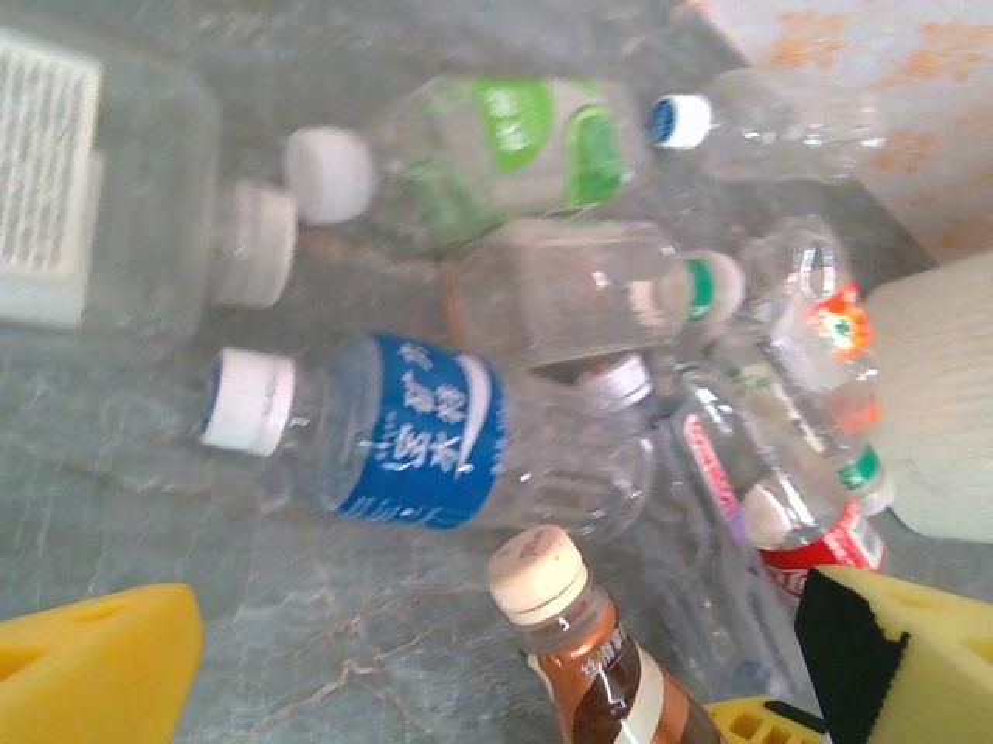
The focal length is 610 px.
- What distance along the pointing axis separates the jaws from the blue label at x=432, y=468, in mm? No need to be exact. Tell me briefly.
- 87 mm in the pointing direction.
- Along the approach direction, how far must the gripper still advance to reach the blue-labelled bottle at x=411, y=433, in mm? No need to be exact. Tell me briefly.
- Close to 88 mm.
- Sideways move to line up with the blue-labelled bottle at x=411, y=433, please. Answer in mm. No need to be exact. Tell me briefly.
- About 26 mm to the left, I think.
